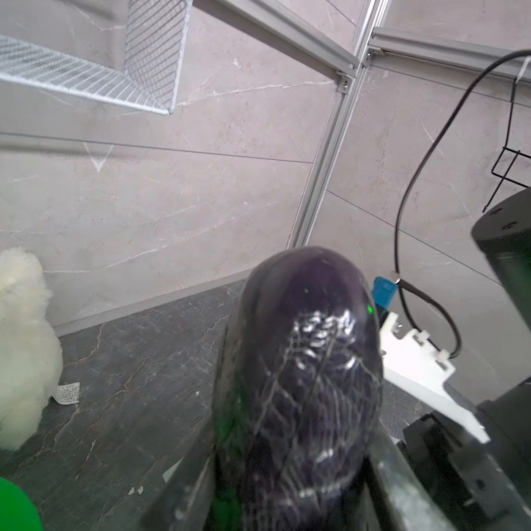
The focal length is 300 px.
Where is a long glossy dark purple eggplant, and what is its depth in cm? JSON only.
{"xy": [298, 379], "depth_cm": 6.3}
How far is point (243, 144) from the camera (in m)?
0.498
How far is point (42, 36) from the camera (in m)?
0.264
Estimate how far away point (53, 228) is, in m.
0.349
